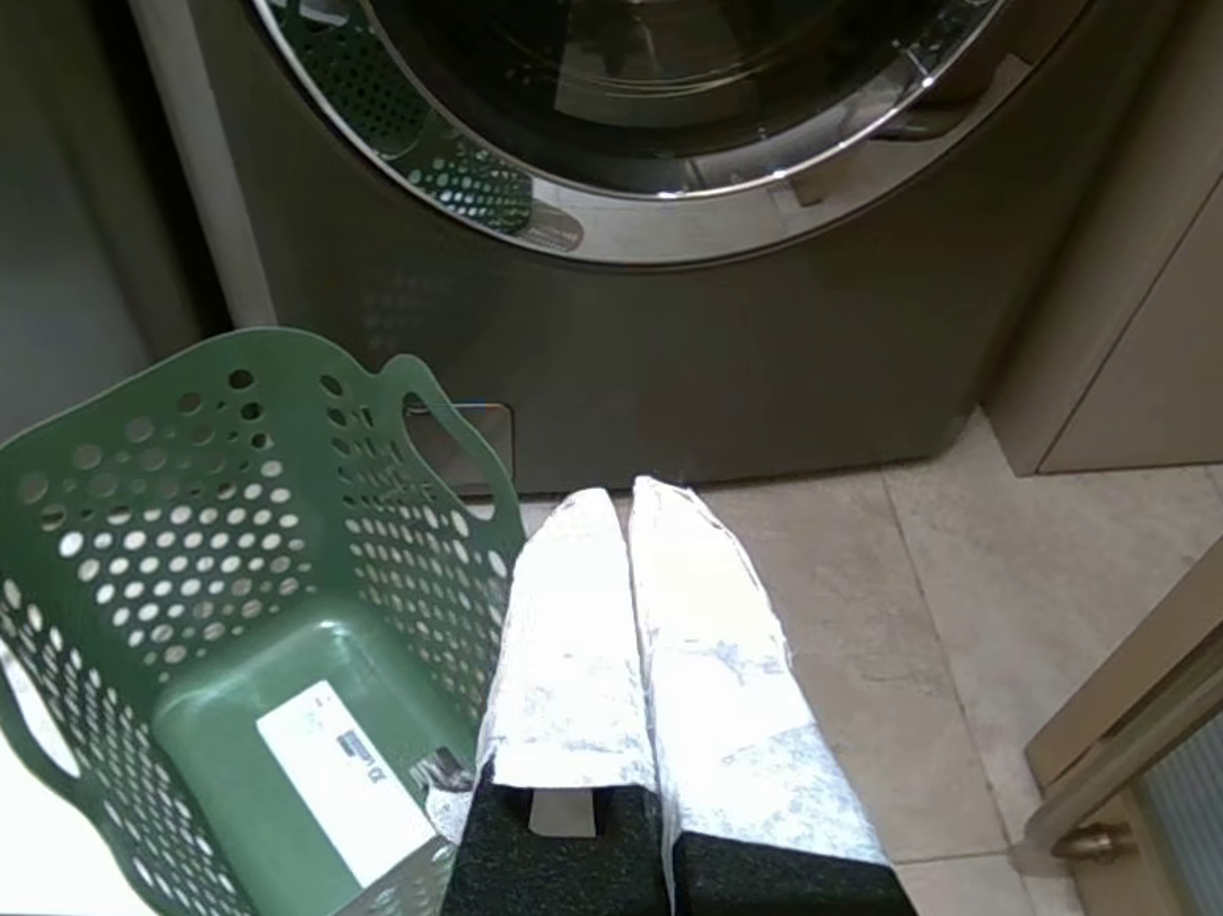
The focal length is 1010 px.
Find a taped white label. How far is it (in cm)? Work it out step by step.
Pixel: (371, 819)
Endpoints: (308, 806), (380, 756)
Span in pixels = √((380 - 308)² + (806 - 756)²) = 88 px
Real span ≈ 6.8 cm
Distance = focal length · real span / span in pixels = 1010 · 6.8 / 88 = 78.0 cm
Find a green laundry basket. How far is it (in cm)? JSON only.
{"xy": [239, 591], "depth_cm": 82.5}
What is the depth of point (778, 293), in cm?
77.2
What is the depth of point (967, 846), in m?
0.779
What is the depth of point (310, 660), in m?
0.869
